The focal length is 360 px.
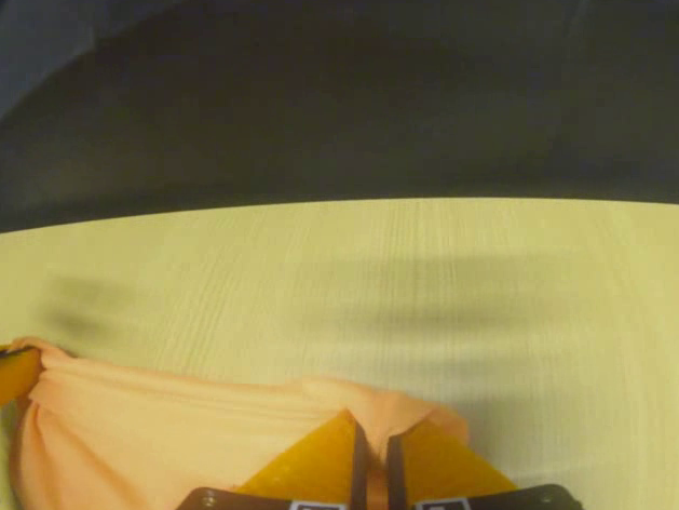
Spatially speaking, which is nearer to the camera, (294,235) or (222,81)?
(222,81)

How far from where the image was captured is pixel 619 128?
7.70 inches

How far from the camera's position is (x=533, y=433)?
6.79 inches

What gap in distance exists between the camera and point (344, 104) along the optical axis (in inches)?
9.34

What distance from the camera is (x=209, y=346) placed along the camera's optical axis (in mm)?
274

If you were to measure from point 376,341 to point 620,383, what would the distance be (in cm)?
19.4

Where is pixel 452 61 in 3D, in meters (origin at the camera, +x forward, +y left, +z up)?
(0.188, -0.071, 0.148)

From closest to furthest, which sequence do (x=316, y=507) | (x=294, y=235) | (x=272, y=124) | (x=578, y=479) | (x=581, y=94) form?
(x=316, y=507) → (x=578, y=479) → (x=581, y=94) → (x=272, y=124) → (x=294, y=235)

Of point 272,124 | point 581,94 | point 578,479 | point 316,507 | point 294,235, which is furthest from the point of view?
point 294,235

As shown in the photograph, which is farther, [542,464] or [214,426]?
[214,426]

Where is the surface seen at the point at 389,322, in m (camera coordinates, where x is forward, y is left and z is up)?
(0.261, -0.038, -0.059)

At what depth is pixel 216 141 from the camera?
283 millimetres

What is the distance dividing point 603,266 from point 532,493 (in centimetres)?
27.5

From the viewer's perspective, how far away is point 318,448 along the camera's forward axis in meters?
0.11

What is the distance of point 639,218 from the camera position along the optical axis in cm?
26.8

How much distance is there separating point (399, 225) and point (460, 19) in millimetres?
219

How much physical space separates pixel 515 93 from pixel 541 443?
27.6cm

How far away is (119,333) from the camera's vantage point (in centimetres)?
29.8

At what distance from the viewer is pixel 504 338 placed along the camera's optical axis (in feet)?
0.75

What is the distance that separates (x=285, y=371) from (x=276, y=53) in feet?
0.85

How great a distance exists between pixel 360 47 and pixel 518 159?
16.8cm

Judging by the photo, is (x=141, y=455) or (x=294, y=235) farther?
(x=294, y=235)

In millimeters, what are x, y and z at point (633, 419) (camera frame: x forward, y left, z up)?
(150, -204, -133)
